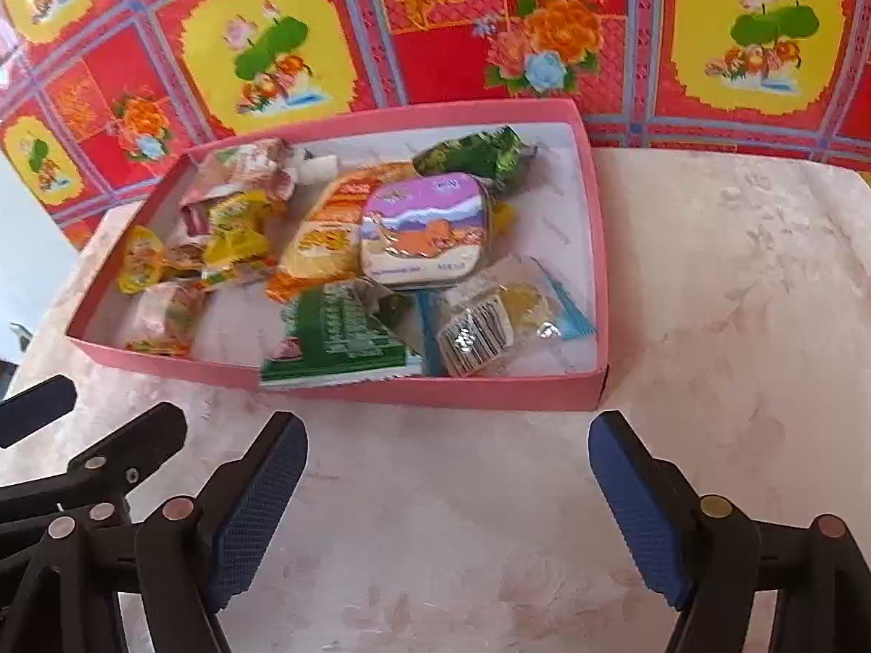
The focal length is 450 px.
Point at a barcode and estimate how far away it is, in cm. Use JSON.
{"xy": [479, 336], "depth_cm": 16.5}
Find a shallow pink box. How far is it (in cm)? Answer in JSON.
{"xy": [563, 189], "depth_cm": 22.1}
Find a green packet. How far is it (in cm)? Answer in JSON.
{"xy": [333, 343], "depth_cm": 14.0}
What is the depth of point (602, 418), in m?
0.10
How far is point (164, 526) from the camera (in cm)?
6.2
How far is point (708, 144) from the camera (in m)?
0.24
